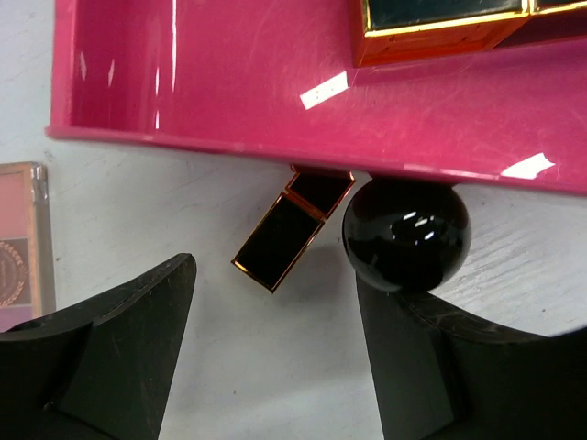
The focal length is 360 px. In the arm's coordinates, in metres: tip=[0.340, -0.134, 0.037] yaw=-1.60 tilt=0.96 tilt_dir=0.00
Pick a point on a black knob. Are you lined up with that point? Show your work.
Black knob: pixel (406, 228)
Spot straight below the gripper: (273, 263)
Offset right in the image: about 0.035 m
Offset up in the image: about 0.010 m
Image right, in the arm's axes = (cos(yaw), sin(yaw)) = (cos(-1.60), sin(-1.60)) = (-0.029, -1.000)
Image up, in the arm's axes = (-sin(yaw), cos(yaw)) = (1.000, -0.029)
Move = offset right * image right + offset up * image up = 0.035 * (-0.029, -1.000) + 0.010 * (1.000, -0.029) = (0.009, -0.035) m
Target = tip + move = (0.340, -0.134) + (0.009, -0.035) = (0.349, -0.169) m
Distance to move = sqrt(0.009^2 + (-0.035)^2) = 0.036 m
Lined up (within 0.02 m)? 0.036 >= 0.02, so no
